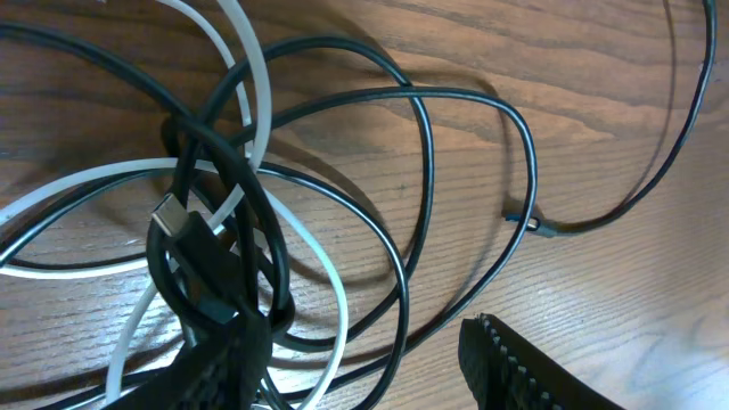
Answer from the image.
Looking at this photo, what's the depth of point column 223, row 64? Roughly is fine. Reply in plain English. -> The image puts point column 223, row 64 at a depth of 0.13 metres.
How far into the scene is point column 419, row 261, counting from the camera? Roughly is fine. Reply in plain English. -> The camera sees point column 419, row 261 at a depth of 0.19 metres.
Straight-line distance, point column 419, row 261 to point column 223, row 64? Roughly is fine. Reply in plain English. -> The actual distance between point column 419, row 261 and point column 223, row 64 is close to 0.12 metres.
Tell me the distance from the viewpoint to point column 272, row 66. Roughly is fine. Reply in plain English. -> In this image, the depth of point column 272, row 66 is roughly 0.14 metres.
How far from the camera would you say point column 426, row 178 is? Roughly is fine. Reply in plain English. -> In this image, the depth of point column 426, row 178 is roughly 0.18 metres.
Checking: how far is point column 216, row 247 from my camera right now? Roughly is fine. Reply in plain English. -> From where the picture was taken, point column 216, row 247 is about 0.10 metres away.
